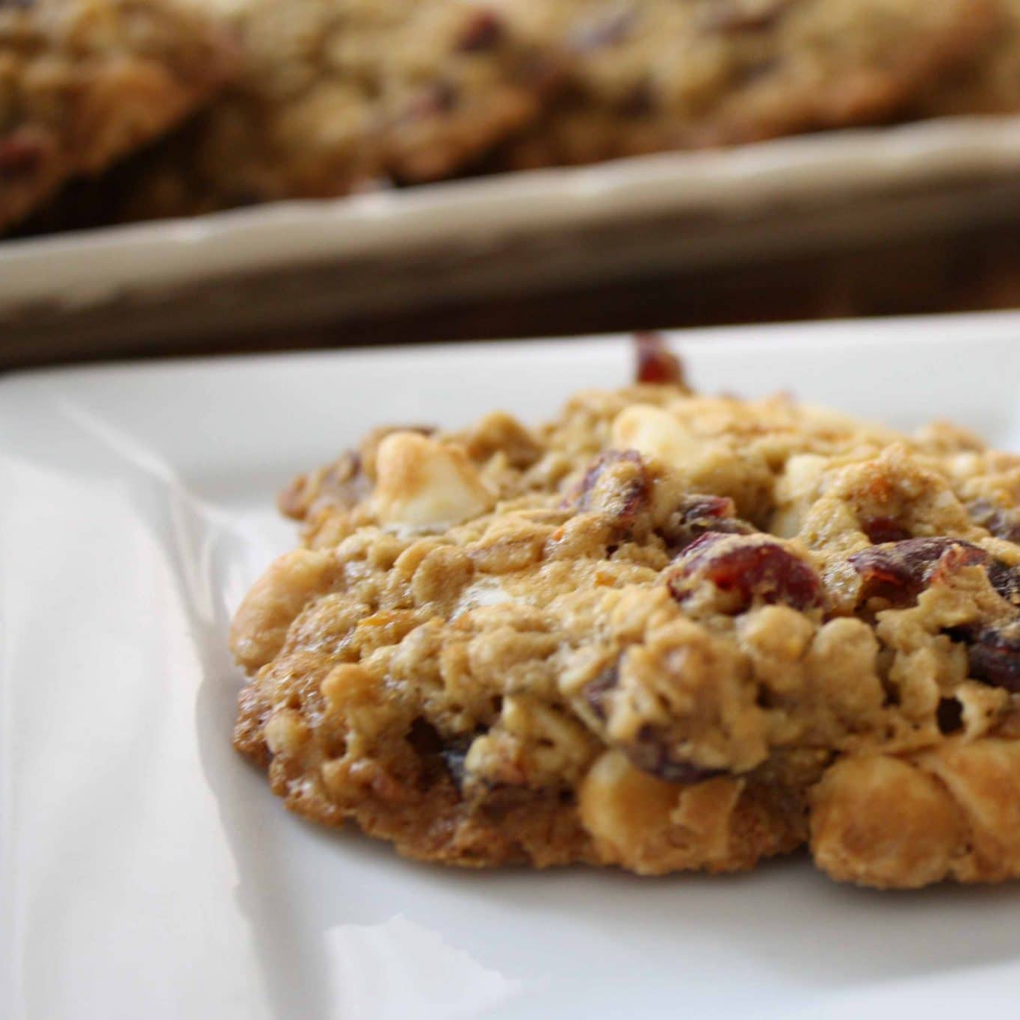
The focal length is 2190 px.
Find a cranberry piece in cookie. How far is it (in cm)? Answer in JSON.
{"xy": [745, 574], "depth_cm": 16.2}
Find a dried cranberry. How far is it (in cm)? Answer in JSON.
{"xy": [982, 640], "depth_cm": 16.5}
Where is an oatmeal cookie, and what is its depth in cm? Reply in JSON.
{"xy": [767, 651], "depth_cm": 15.8}
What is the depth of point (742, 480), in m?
0.18
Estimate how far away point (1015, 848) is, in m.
0.16
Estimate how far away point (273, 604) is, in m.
0.18
